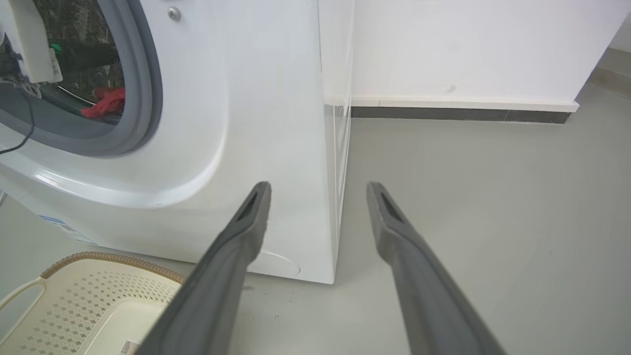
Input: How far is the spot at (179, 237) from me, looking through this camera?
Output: 0.405 metres
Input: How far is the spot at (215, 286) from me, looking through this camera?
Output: 0.065 metres
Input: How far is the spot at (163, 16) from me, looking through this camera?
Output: 0.167 metres
